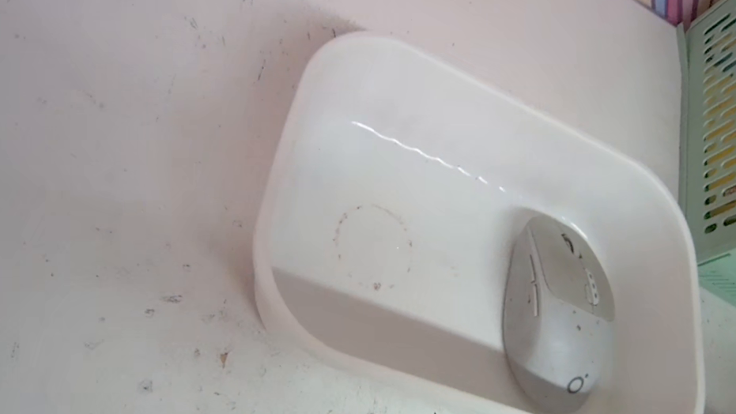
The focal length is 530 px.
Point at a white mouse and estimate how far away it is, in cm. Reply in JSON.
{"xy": [560, 308], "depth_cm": 29.0}
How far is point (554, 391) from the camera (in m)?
0.292
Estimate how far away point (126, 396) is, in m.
0.228
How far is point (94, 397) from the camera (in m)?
0.223
